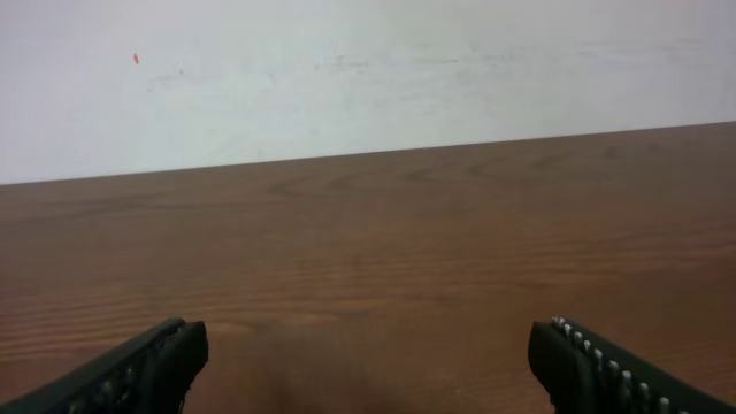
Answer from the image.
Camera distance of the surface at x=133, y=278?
Depth: 36.5cm.

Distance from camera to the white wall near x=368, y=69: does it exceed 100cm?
no

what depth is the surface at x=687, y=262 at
It's 37.5cm away.

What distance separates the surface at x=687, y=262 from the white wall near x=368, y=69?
Best guess: 45.3cm.

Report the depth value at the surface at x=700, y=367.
27.4cm from the camera.

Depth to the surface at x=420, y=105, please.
I'd say 59.6cm.

